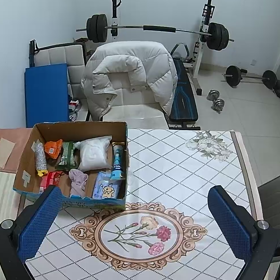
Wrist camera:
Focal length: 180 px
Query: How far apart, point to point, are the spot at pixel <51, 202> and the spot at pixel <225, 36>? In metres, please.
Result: Approx. 1.939 m.
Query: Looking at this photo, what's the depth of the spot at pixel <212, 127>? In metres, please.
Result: Approx. 1.604 m.
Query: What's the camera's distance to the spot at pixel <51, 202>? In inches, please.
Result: Approx. 3.7 in.
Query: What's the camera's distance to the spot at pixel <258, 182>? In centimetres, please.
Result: Approx. 126.2 cm.
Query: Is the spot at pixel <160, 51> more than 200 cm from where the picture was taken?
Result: No.
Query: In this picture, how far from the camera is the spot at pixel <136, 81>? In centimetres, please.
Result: Approx. 101.0 cm.
